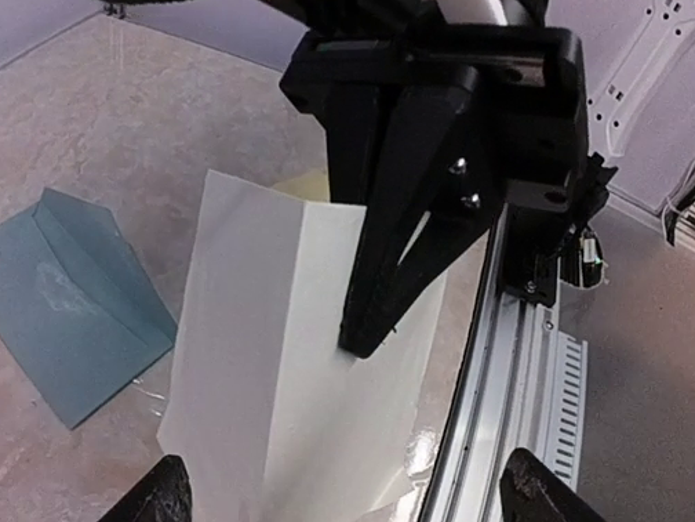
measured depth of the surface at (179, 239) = 440mm
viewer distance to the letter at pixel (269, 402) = 128mm
